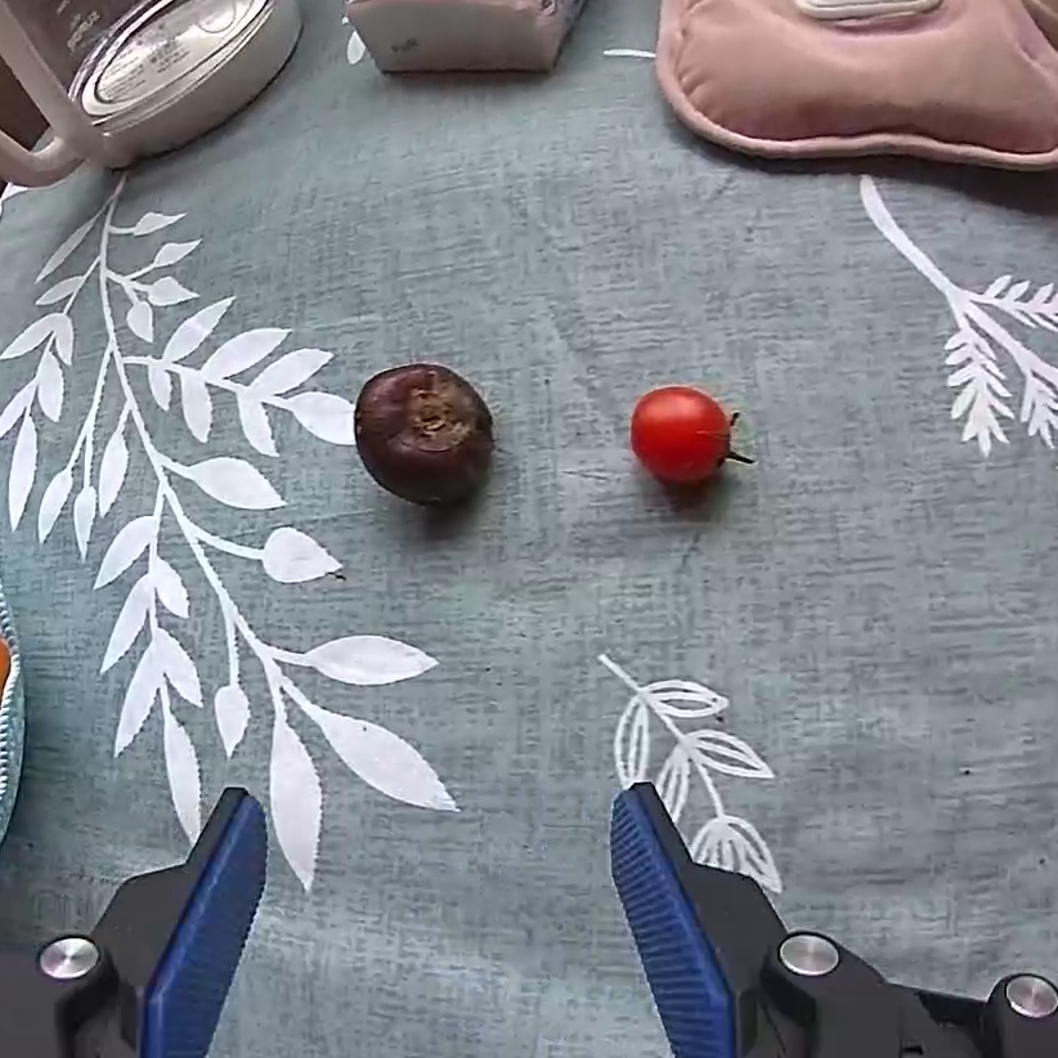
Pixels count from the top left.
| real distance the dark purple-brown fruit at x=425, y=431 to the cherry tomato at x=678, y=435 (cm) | 7 |
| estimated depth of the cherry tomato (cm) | 20 |
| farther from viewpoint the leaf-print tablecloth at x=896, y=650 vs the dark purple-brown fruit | dark purple-brown fruit |
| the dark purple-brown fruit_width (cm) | 4 |
